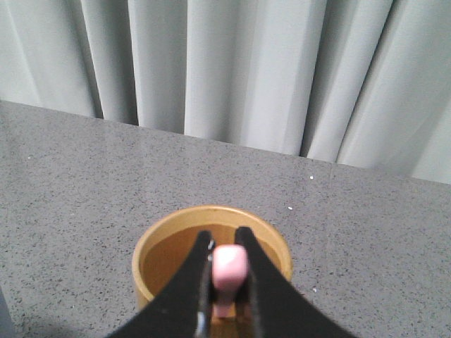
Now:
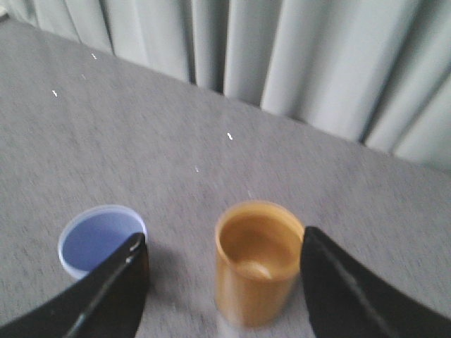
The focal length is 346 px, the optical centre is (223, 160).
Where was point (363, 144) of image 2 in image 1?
[304, 157]
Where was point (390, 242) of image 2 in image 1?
[366, 256]
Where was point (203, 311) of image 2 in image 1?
out of view
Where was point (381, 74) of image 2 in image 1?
[310, 69]
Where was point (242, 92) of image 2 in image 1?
[160, 120]
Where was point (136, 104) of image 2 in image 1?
[22, 145]
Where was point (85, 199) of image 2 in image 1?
out of view
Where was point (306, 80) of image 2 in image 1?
[231, 94]
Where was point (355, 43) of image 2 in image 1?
[276, 39]
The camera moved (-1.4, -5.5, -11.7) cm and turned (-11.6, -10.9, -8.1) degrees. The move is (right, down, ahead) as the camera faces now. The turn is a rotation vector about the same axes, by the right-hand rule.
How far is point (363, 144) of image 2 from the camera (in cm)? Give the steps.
In image 1: (304, 157)
Lens distortion: small
Without the rotation = (304, 157) rotated by (11.6, 10.9, 8.1) degrees = (385, 101)
Parallax in y = 101 − 144 = -43 px
Pixels from centre = 101 − 160 = -59 px
Depth = (focal length × move down − pixels from centre × move ahead) ÷ parallax = (346 × (-5.5) − (-59) × (-11.7)) ÷ (-43) = (-1903 − 690.3) ÷ (-43) = -2593.3 ÷ (-43) = 60.3 cm
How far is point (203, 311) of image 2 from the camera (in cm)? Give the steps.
In image 1: out of view, so can't triangulate
Estimated depth ≈ 38.8 cm
